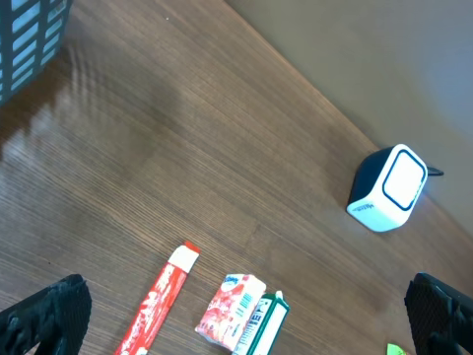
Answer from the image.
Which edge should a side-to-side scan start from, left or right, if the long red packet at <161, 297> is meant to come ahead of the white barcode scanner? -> left
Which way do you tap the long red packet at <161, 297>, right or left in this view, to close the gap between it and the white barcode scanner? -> right
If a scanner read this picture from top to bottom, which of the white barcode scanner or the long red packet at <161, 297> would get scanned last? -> the long red packet
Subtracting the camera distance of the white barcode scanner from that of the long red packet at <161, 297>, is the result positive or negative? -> negative
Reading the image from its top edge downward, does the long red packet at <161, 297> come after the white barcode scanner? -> yes
